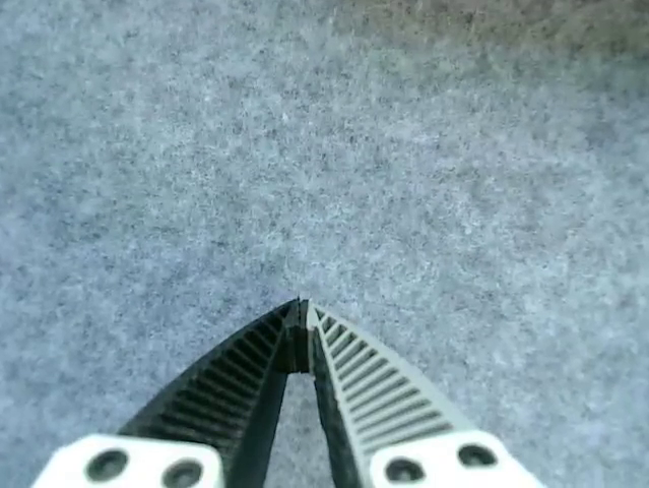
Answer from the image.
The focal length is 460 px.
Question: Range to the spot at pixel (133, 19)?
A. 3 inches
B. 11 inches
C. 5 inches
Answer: C

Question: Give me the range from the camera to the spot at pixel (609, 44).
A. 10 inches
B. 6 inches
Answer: B

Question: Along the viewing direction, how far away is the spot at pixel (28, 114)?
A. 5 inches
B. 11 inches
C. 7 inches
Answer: A

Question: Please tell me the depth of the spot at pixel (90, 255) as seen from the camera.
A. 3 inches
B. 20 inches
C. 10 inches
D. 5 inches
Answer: D

